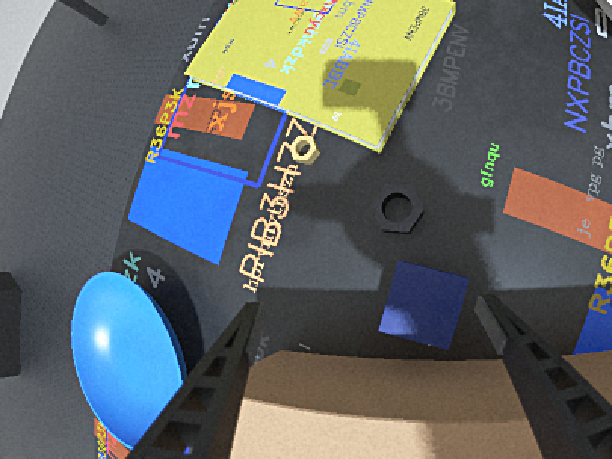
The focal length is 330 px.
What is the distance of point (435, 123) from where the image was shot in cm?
18.3

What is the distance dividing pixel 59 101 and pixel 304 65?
8.236 feet

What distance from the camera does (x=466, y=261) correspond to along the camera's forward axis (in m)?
0.17

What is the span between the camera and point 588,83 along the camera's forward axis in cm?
14.5

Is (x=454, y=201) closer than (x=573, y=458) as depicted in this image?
No

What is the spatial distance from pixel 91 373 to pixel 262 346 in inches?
7.32

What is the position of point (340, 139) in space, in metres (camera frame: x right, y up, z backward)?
(0.022, 0.057, -0.204)

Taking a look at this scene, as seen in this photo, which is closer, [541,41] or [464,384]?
[464,384]

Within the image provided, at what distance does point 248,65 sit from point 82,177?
1752 millimetres

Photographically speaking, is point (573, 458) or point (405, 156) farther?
point (405, 156)

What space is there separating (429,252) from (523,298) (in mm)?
61

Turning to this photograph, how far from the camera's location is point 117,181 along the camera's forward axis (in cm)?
137.3

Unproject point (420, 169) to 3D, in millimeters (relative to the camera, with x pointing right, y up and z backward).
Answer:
(67, 35, -184)

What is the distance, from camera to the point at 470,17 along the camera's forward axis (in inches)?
7.03

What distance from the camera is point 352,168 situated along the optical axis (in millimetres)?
199

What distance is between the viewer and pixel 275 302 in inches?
8.24

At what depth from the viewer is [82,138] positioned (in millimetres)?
1569

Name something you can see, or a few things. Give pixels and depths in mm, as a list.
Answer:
- nut [396, 194]: 178 mm
- bowl [124, 355]: 256 mm
- block [423, 304]: 144 mm
- book [325, 49]: 201 mm
